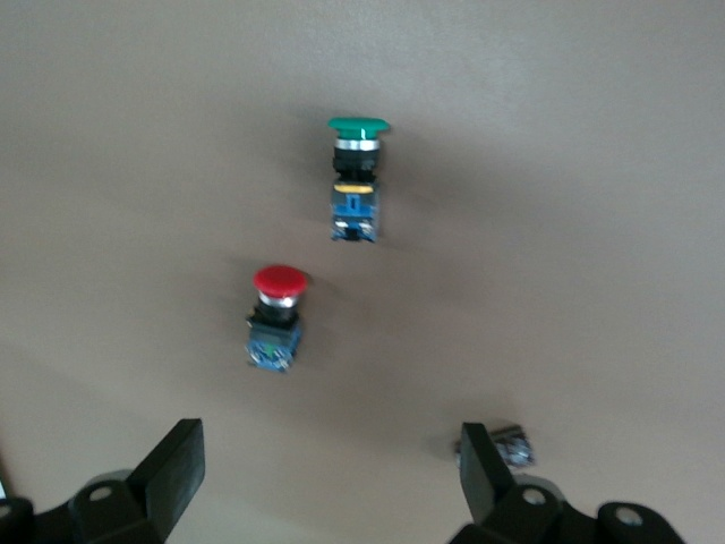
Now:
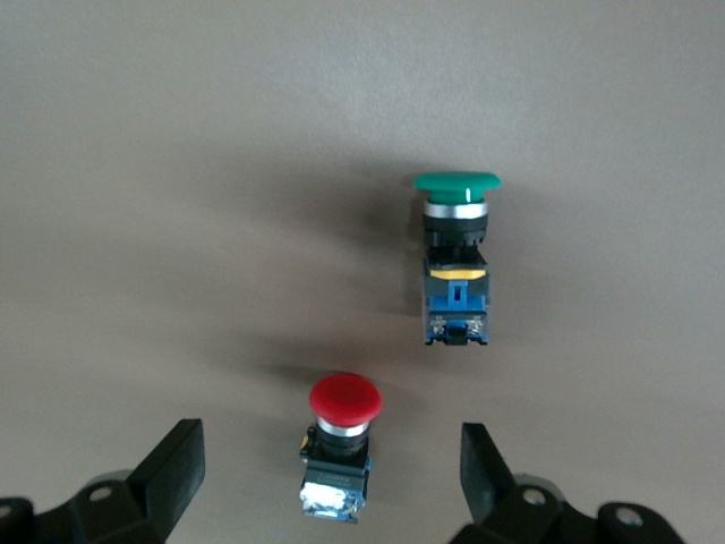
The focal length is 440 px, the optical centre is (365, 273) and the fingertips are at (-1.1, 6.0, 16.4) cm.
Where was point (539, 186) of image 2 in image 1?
[422, 131]
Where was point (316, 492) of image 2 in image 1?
[257, 347]
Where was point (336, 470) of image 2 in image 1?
[272, 331]
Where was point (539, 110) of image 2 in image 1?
[424, 76]
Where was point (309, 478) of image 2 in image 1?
[252, 336]
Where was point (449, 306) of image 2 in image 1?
[347, 212]
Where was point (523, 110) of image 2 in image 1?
[413, 75]
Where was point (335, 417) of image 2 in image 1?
[272, 292]
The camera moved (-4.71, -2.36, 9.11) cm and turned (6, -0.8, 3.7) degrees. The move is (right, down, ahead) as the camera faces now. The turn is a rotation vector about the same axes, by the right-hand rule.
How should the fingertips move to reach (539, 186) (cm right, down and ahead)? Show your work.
Match in image 1: (422, 131)
Lens distortion: small
With the camera's turn undone = (422, 131) rotated by (-6, 0.8, -3.7) degrees = (419, 177)
Parallax in x = 419 − 539 = -120 px
Pixels from centre = 419 − 365 = 54 px
Depth = (focal length × move right − pixels from centre × move ahead) ÷ parallax = (440 × (-4.71) − 54 × 9.11) ÷ (-120) = (-2072.4 − 491.94) ÷ (-120) = -2564.34 ÷ (-120) = 21.4 cm
Right of the camera = (x − centre x) × depth ÷ focal length = (539 − 365) × 21.4 ÷ 440 = 8.5 cm
Down from the camera = (y − centre y) × depth ÷ focal length = (186 − 273) × 21.4 ÷ 440 = -4.2 cm
Offset = (right, down, depth) − fingertips = (8.5, -4.2, 21.4) − (-1.1, 6.0, 16.4) = (9.6, -10.2, 5.0) cm
If I closed now, would that point be between the fingertips? no
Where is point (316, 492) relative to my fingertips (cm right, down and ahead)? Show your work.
Match in image 1: (257, 347)
Lens distortion: small
With the camera's turn undone = (257, 347) rotated by (-6, 0.8, -3.7) degrees = (268, 402)
Parallax in y = 402 − 492 = -90 px
Pixels from centre = 402 − 273 = 129 px
Depth = (focal length × move down − pixels from centre × move ahead) ÷ parallax = (440 × (-2.36) − 129 × 9.11) ÷ (-90) = (-1038.4 − 1175.19) ÷ (-90) = -2213.59 ÷ (-90) = 24.6 cm
Right of the camera = (x − centre x) × depth ÷ focal length = (316 − 365) × 24.6 ÷ 440 = -2.7 cm
Down from the camera = (y − centre y) × depth ÷ focal length = (492 − 273) × 24.6 ÷ 440 = 12.2 cm
Offset = (right, down, depth) − fingertips = (-2.7, 12.2, 24.6) − (-1.1, 6.0, 16.4) = (-1.6, 6.2, 8.2) cm
If I closed now, would that point be between the fingertips? no
